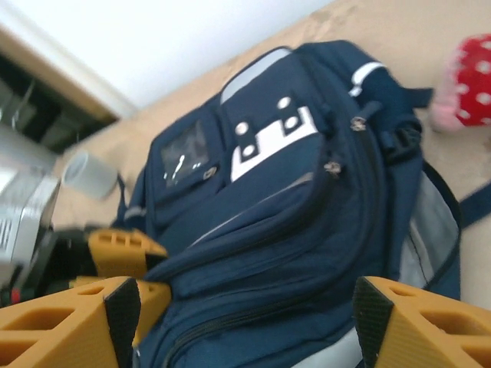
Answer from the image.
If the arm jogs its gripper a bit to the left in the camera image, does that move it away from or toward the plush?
Away from
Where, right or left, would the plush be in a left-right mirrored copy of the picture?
Left
